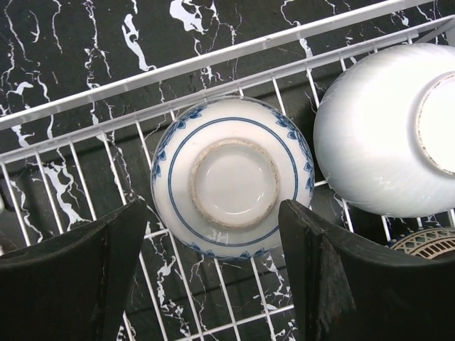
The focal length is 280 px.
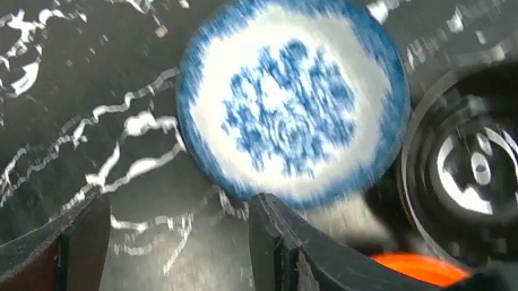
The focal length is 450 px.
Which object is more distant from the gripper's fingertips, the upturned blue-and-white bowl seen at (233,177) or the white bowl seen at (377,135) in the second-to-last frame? white bowl
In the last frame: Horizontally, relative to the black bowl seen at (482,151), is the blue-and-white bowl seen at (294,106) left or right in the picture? left
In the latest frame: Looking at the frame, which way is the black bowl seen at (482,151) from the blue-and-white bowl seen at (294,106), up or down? down
